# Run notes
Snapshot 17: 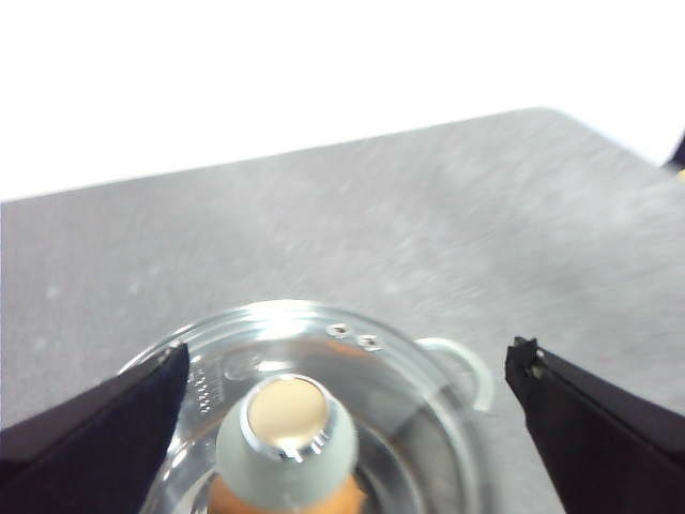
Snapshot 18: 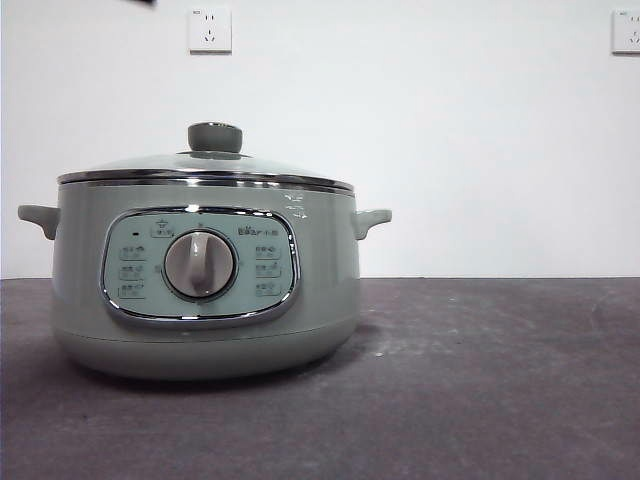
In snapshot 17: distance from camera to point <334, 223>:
651 millimeters
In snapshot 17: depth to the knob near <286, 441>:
220 millimeters
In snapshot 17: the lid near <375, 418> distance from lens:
363 millimeters
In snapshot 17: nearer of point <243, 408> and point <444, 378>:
point <243, 408>
